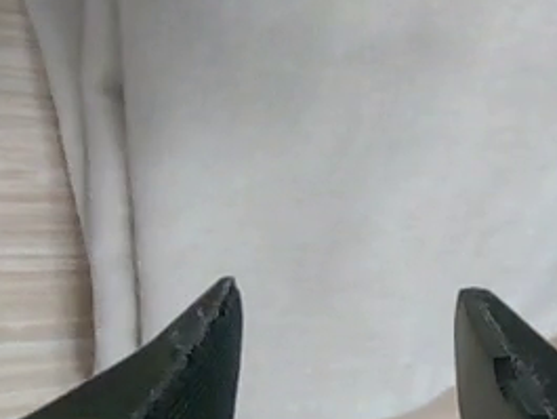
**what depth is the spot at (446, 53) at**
~8.0 in

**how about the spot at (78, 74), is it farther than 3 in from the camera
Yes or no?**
yes

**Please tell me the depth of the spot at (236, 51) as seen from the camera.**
~7.1 in

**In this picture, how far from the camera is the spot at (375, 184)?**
~8.6 in

